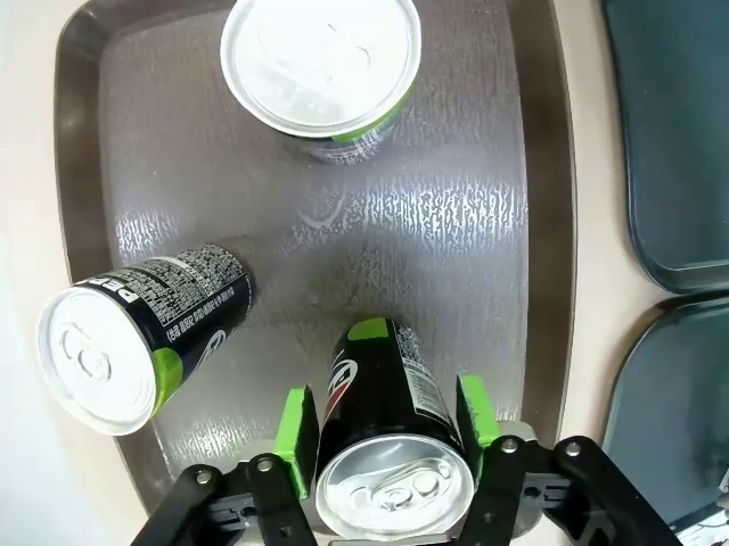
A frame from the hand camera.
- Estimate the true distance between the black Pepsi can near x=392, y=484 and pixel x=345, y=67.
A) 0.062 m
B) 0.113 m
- B) 0.113 m
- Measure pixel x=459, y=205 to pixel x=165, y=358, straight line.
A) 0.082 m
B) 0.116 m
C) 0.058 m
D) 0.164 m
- D) 0.164 m
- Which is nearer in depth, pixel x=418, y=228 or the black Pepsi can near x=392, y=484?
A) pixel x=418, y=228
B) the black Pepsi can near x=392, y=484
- B) the black Pepsi can near x=392, y=484
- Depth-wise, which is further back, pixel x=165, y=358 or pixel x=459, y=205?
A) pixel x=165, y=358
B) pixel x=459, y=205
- B) pixel x=459, y=205
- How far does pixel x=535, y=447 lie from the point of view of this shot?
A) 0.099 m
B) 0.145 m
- A) 0.099 m
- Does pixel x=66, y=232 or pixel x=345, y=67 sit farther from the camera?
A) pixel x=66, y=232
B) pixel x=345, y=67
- A) pixel x=66, y=232
